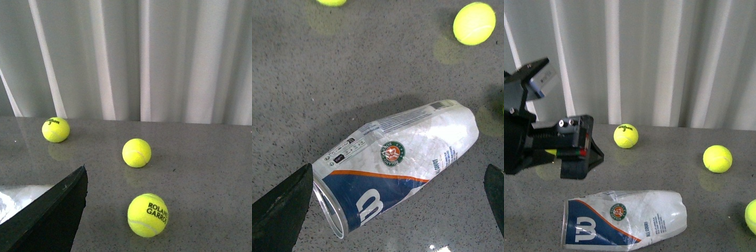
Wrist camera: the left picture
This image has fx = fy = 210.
sensor-to-can located at (5, 200) distance:
14 inches
lateral and vertical TCP move to the can located at (5, 200):
left by 10 inches, down by 9 inches
